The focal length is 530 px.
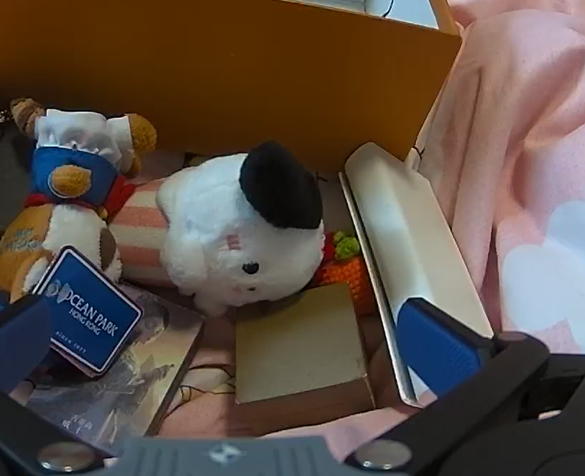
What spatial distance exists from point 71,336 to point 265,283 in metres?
0.087

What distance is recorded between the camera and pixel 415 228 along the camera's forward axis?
0.858ft

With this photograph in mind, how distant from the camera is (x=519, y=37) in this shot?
1.038 feet

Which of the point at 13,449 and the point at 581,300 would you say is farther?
the point at 581,300

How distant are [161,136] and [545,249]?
0.743 feet

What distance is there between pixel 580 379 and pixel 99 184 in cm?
21.4

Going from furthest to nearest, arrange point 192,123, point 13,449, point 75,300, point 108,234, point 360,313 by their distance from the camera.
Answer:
point 192,123 → point 360,313 → point 108,234 → point 75,300 → point 13,449

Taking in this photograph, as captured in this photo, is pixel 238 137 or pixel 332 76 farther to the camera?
pixel 238 137

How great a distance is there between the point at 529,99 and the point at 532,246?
0.089 m

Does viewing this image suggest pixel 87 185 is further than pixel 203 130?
No

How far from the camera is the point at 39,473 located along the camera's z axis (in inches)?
2.10

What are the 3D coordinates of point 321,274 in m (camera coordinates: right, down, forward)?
(0.014, 0.017, 0.258)

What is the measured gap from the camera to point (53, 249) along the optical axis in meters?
0.202

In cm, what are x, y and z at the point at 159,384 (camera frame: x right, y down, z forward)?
(-6.0, 6.9, 23.8)

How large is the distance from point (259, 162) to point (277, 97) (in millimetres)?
70

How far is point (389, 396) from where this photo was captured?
22.2 cm

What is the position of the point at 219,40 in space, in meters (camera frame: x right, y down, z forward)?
(-0.034, -0.095, 0.245)

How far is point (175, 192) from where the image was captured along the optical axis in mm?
248

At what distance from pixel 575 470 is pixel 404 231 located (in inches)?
8.05

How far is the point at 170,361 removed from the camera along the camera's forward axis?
246 millimetres

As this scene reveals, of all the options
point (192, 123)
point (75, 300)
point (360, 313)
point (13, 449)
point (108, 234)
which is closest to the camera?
point (13, 449)

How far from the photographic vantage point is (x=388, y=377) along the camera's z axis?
0.739 feet

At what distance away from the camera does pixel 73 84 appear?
0.886 ft
